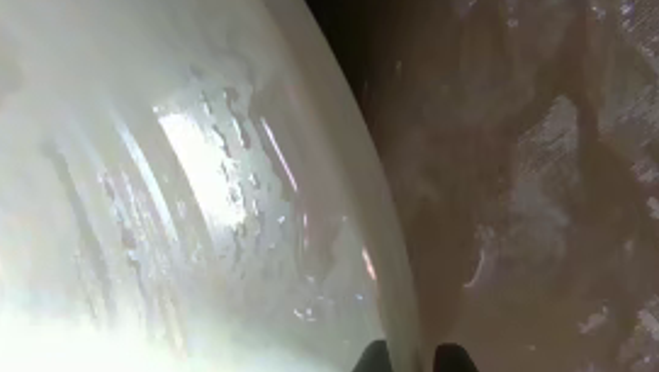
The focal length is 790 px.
What's the depth of the surface at <616, 244> in this frame?
Roughly 12.0 centimeters
Distance of the surface at <575, 239> from the lens?
Roughly 12.2 centimeters
How much is the distance from the surface at <575, 239> to the surface at <497, 132>?
Roughly 2.1 centimeters
How far is the surface at <652, 181> from where the picture was taken?
Roughly 11.4 centimeters
